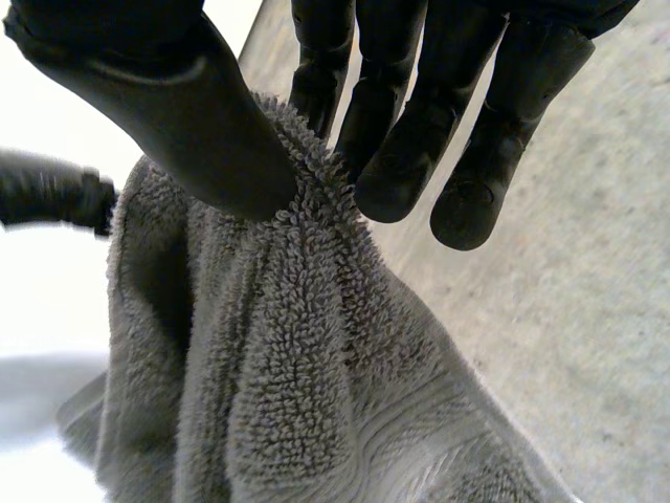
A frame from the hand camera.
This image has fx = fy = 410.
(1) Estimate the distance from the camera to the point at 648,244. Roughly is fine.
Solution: 0.58 m
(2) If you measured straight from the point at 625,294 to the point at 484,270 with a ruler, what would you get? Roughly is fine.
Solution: 0.20 m
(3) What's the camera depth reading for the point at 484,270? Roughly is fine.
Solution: 0.69 m
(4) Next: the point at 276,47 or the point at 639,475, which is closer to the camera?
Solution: the point at 639,475
